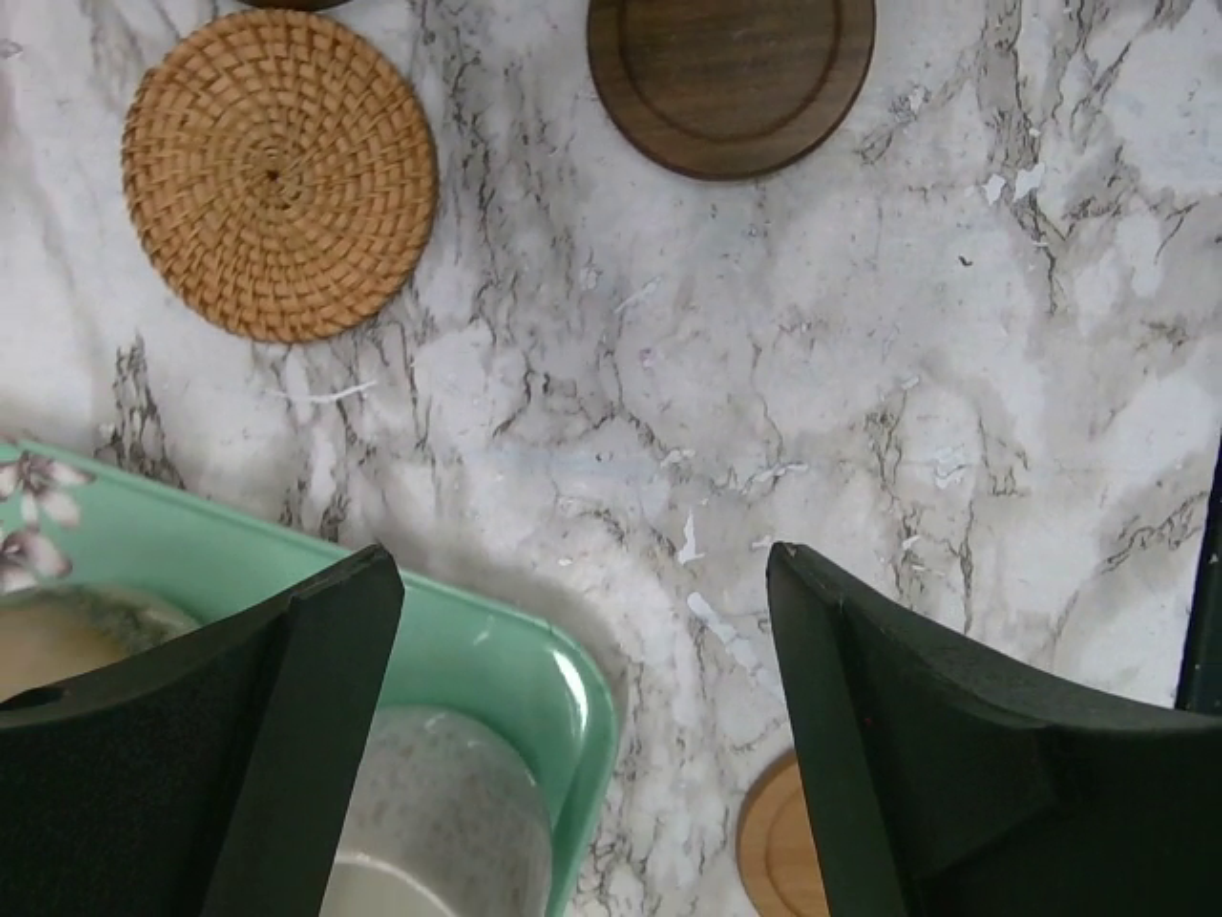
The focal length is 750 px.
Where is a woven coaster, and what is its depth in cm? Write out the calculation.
Location: (281, 167)
Edge pixels: (164, 59), (396, 291)
Apparent size = √((396 - 164)² + (291 - 59)²) = 328 px
Real size ≈ 10.7 cm
Distance = focal length · real size / apparent size = 750 · 10.7 / 328 = 24.5 cm
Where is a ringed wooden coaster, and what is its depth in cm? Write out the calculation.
Location: (722, 86)
Edge pixels: (598, 89), (860, 89)
Apparent size = 860 - 598 = 262 px
Real size ≈ 8.2 cm
Distance = focal length · real size / apparent size = 750 · 8.2 / 262 = 23.5 cm
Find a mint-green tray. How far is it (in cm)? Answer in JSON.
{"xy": [468, 654], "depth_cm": 27.1}
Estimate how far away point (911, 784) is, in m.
0.081
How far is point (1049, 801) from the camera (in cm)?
5.6
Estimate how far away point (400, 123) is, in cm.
24.3
